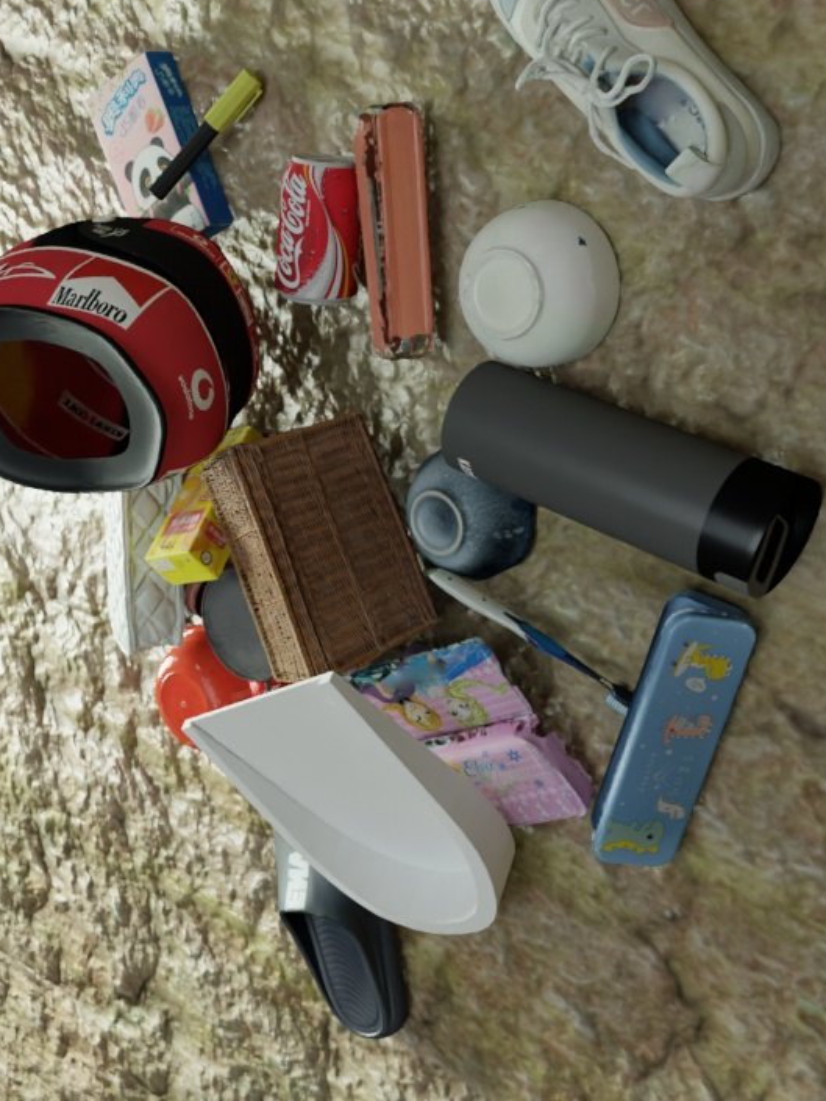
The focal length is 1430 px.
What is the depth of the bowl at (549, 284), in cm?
97.4
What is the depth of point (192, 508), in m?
1.16
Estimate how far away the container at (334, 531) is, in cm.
110.5
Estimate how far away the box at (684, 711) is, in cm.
98.6
